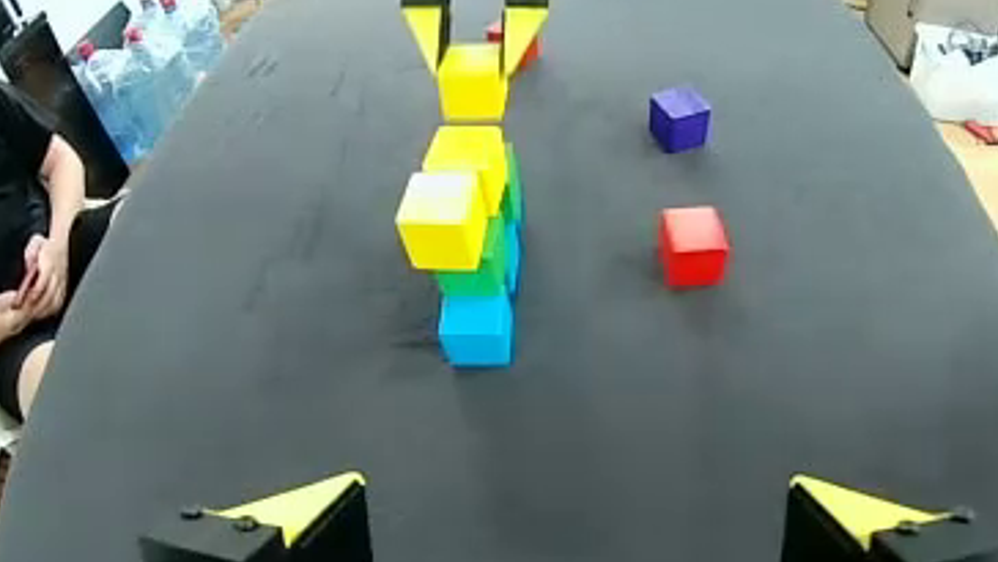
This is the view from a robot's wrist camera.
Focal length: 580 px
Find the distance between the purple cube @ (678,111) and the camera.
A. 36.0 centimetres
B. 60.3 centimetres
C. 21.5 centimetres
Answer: A. 36.0 centimetres
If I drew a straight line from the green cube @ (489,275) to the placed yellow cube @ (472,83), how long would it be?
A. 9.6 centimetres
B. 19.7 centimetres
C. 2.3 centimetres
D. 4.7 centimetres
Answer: A. 9.6 centimetres
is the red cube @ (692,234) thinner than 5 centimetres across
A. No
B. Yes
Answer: B. Yes
